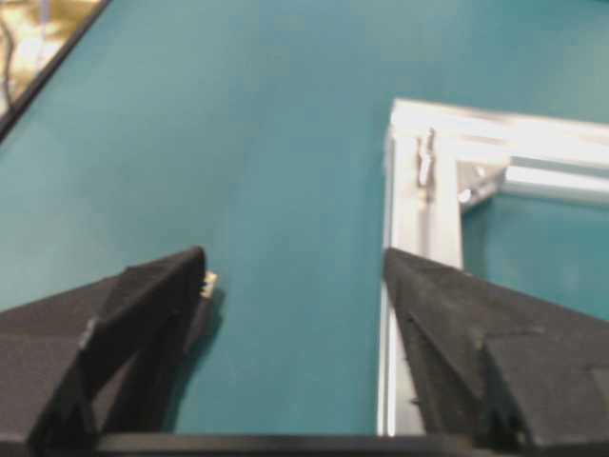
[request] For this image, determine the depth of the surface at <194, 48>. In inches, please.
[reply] 15.0in
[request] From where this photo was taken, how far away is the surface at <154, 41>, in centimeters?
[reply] 38.3cm
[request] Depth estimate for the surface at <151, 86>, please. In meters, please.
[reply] 0.353m
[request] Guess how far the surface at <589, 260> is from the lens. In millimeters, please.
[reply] 287mm
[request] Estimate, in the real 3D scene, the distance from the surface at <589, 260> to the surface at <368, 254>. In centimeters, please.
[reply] 10.3cm
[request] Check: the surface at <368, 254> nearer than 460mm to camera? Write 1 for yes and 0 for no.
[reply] 1
